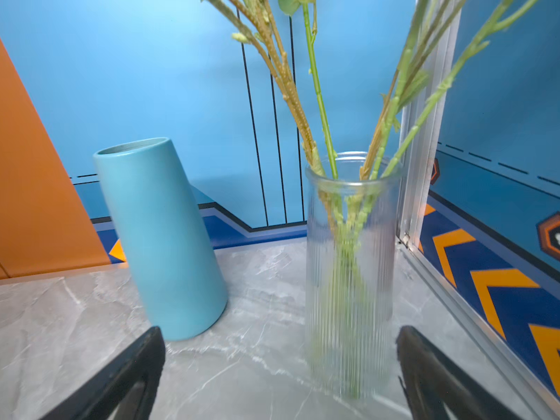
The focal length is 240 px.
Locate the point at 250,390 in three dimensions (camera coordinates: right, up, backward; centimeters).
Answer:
(-3.0, -16.9, -24.0)

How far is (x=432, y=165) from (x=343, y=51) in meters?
0.224

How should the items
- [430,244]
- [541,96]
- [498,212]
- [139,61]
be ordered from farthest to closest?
[430,244]
[139,61]
[498,212]
[541,96]

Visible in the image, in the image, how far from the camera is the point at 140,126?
37.4 centimetres

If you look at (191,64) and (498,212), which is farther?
(191,64)

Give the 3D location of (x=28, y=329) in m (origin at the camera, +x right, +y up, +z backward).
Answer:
(-0.352, -0.157, -0.334)

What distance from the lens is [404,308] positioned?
0.298 metres

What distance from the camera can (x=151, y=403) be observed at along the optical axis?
88 millimetres

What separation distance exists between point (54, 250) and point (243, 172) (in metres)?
0.399

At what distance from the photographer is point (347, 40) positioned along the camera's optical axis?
342 mm

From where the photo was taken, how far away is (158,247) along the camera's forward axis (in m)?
0.238

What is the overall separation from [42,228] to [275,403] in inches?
19.80

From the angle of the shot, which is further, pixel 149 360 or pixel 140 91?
pixel 140 91

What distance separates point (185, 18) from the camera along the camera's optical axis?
0.318 m

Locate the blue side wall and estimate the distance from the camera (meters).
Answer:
(533,91), 0.230 meters

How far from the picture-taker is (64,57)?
32.6cm

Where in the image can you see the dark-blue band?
(519,309)

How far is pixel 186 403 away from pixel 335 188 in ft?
0.802

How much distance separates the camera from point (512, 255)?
0.905ft
